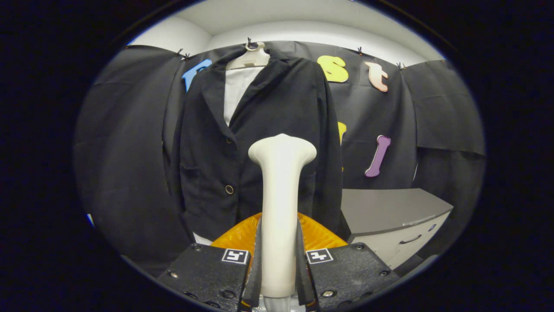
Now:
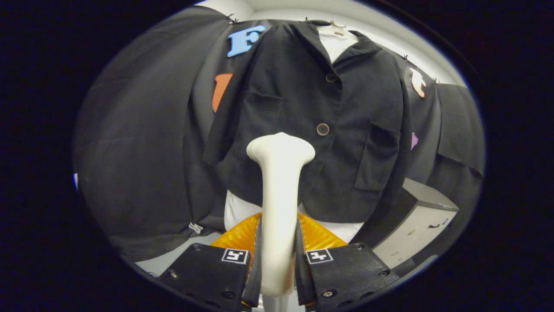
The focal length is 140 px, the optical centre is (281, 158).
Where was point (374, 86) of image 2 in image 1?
[279, 124]
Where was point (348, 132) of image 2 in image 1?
[251, 185]
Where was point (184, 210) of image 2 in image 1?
[185, 243]
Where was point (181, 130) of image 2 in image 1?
[164, 177]
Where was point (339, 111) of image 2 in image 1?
[237, 169]
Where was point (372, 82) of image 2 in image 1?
[278, 120]
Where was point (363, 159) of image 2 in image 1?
hidden
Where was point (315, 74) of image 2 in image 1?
[215, 137]
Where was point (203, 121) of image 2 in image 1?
hidden
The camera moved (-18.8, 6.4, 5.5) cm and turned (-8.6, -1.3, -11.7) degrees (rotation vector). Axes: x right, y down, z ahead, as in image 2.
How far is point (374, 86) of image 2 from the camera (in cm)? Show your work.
Match in image 1: (279, 124)
Lens distortion: too large to triangulate
Depth by eye ≈ 22.0 cm
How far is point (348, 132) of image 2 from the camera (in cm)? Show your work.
Match in image 1: (251, 185)
Lens distortion: too large to triangulate
Depth by eye ≈ 23.4 cm
